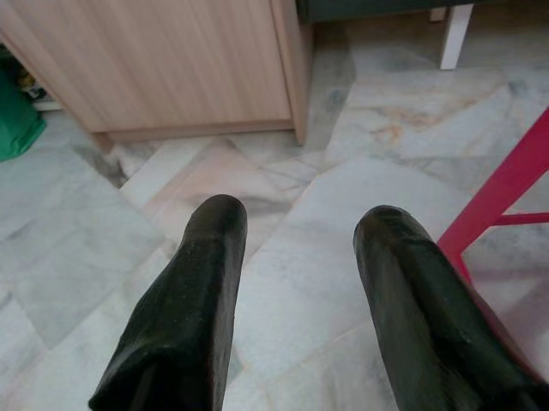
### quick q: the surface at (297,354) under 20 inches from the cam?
Nope

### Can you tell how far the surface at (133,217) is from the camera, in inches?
~33.8 inches

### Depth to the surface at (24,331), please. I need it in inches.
~29.3 inches

